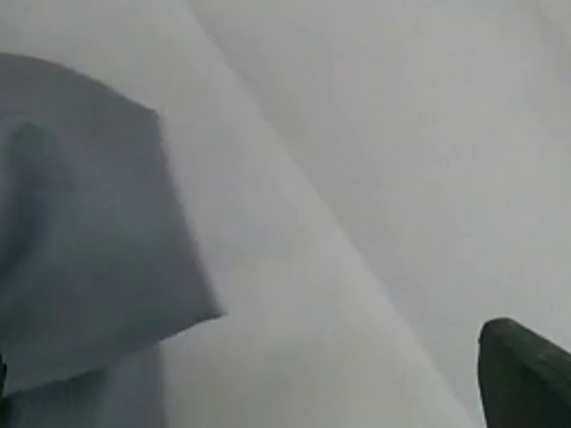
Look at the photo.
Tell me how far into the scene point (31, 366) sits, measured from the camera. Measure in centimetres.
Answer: 19.6 centimetres.
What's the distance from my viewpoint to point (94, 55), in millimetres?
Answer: 241 millimetres.
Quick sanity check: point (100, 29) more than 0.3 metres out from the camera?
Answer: No.
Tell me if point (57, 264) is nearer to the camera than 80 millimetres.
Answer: No.
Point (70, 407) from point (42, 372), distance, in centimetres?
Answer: 1.2 centimetres.
